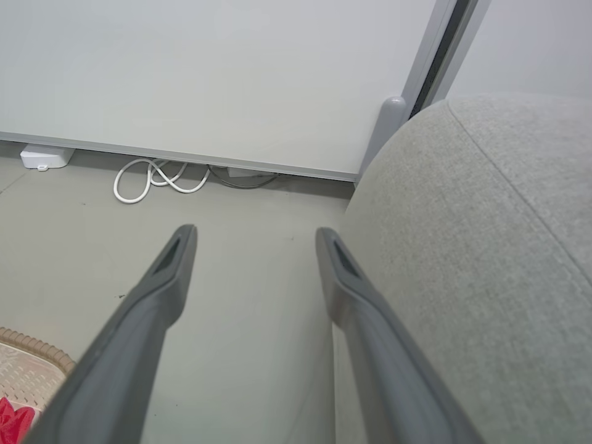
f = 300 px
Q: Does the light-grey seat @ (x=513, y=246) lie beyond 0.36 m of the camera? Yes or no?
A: No.
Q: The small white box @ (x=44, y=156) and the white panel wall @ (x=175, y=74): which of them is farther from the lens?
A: The small white box.
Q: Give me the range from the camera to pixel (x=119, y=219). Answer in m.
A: 0.540 m.
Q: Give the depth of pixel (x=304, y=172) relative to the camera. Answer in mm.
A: 640 mm.
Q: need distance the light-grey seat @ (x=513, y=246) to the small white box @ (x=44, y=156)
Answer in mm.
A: 812 mm.
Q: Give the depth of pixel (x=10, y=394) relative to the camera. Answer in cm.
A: 27.2 cm.
